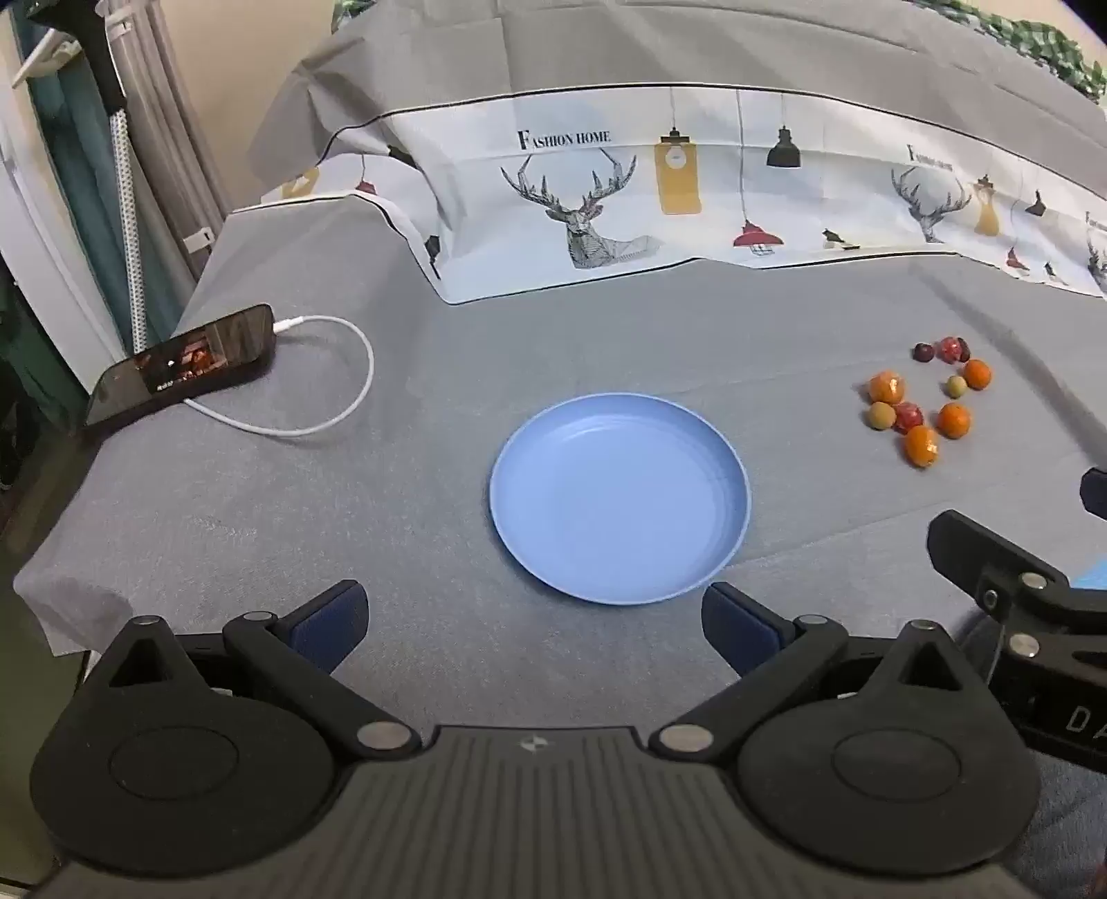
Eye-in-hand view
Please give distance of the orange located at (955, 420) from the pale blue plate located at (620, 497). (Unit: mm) approx. 357 mm
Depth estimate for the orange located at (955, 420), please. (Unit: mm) approx. 386 mm
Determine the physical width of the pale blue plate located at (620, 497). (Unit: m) approx. 0.196 m
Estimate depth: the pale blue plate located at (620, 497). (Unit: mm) approx. 393 mm
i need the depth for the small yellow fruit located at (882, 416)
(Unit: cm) approx. 40.8 cm
